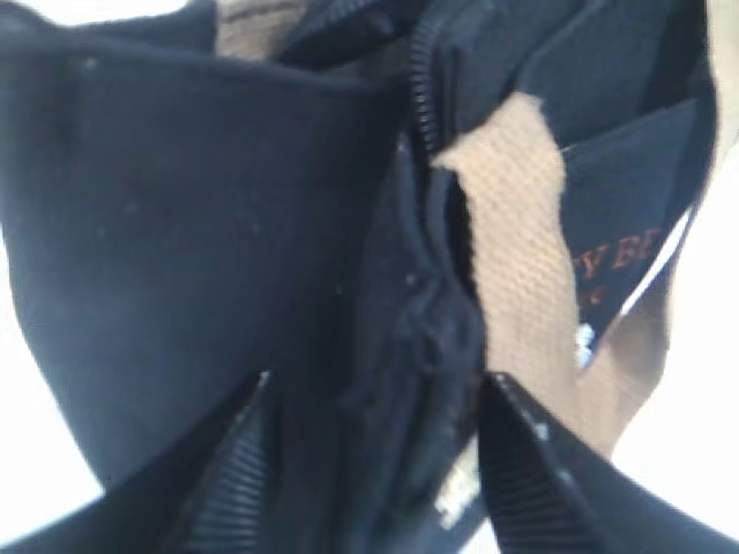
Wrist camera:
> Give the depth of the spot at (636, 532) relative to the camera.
66 mm
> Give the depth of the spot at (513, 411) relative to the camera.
98 mm
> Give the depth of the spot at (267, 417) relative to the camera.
104 mm
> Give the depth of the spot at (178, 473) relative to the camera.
78 mm
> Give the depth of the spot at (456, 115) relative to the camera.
112 mm
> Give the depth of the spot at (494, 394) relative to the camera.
107 mm
